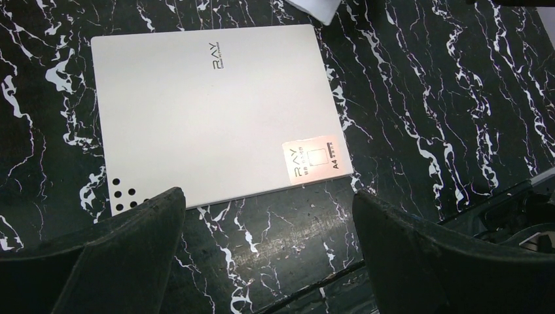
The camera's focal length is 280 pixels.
In three-dimensional space, how far apart are the spot at pixel (105, 171) and the spot at pixel (202, 104)? Roughly is fine. Tell me briefly.
Looks like 14 cm.
Report the depth value at the spot at pixel (441, 175). Roughly is fine. Tell me briefly.
About 45 cm from the camera.
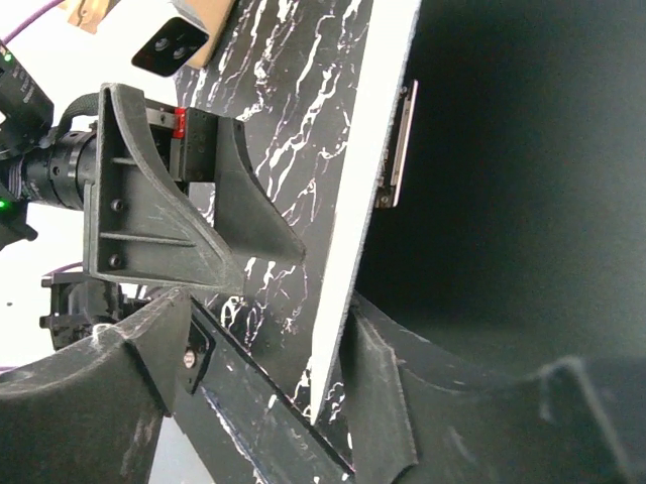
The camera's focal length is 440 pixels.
In three-dimensional space, how far apart are the spot at pixel (123, 394) and the spot at pixel (251, 390)? Roughly is fine. Tell me briefly.
Looks like 34 cm.
Report the depth value at the spot at pixel (578, 263). Roughly is fine. Tell me briefly.
About 24 cm from the camera.
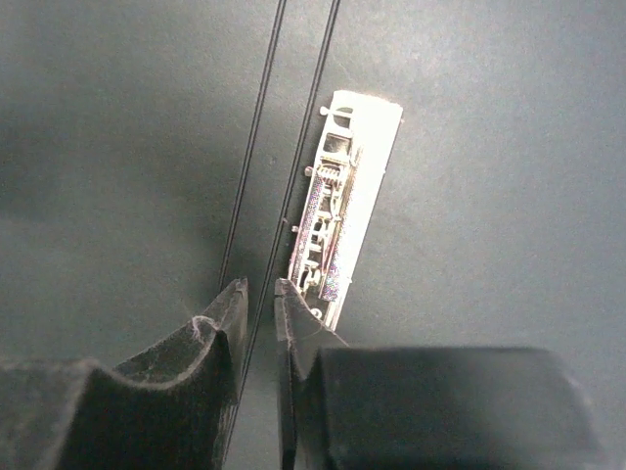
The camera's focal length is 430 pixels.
In three-dimensional space, how far apart are the spot at pixel (401, 250) and the spot at pixel (196, 116)? Roughly is fine. Tell me briefly.
Looks like 10 cm.
Report the depth value at the spot at pixel (242, 113). Roughly is fine. Tell me briefly.
About 17 cm from the camera.
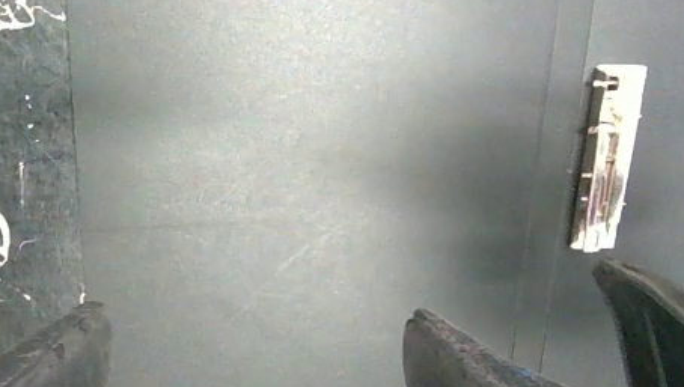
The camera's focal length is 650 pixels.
In three-dimensional space, how far apart are the spot at pixel (654, 18) and the spot at pixel (128, 65)? Roughly is fine. Tell me briefly.
Looks like 27 cm.
Report the depth value at the spot at pixel (30, 210). Roughly is fine. Tell me briefly.
About 28 cm from the camera.
